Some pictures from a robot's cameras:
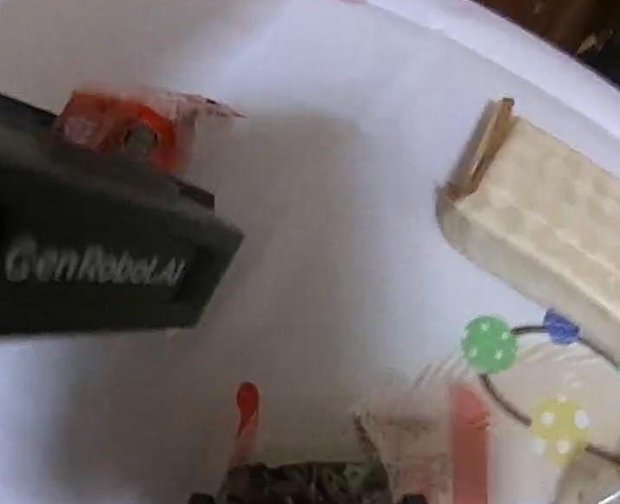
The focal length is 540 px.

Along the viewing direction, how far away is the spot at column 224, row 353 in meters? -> 0.148
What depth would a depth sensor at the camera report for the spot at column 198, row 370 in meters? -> 0.145
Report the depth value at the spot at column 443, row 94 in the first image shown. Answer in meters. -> 0.194
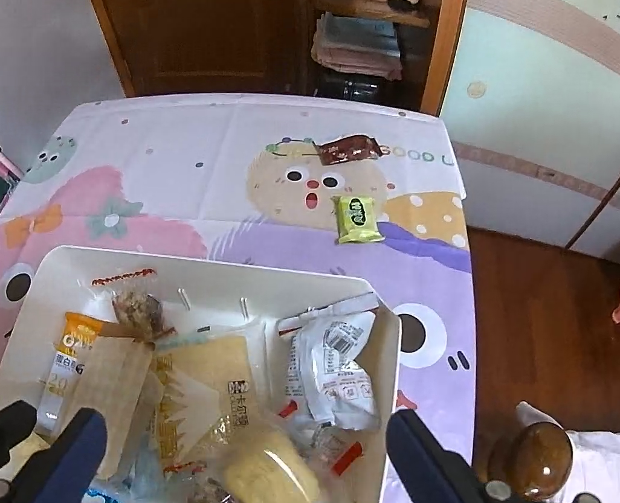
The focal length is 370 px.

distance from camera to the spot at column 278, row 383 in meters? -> 0.300
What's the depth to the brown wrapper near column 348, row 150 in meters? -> 0.468
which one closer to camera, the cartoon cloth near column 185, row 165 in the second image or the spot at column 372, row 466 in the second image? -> spot at column 372, row 466 in the second image
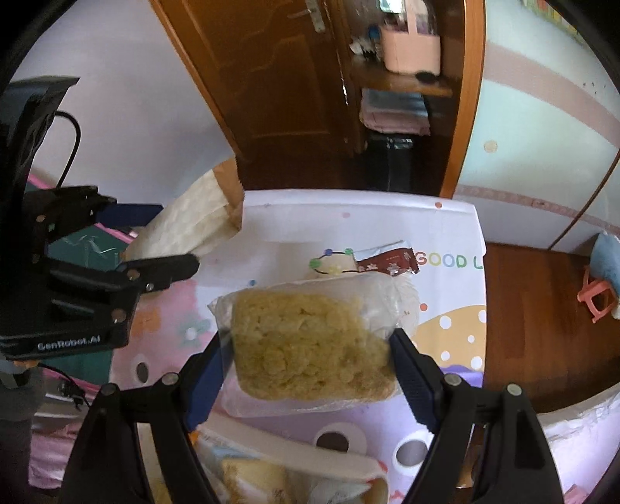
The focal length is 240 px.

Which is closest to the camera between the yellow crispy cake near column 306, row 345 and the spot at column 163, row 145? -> yellow crispy cake near column 306, row 345
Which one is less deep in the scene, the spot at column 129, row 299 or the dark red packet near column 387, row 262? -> spot at column 129, row 299
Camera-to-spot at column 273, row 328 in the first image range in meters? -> 0.151
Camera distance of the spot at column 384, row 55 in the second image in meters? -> 1.069
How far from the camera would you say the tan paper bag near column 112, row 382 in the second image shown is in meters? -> 0.238
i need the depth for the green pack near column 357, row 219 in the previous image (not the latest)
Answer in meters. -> 0.398
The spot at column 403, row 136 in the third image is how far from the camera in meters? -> 0.794
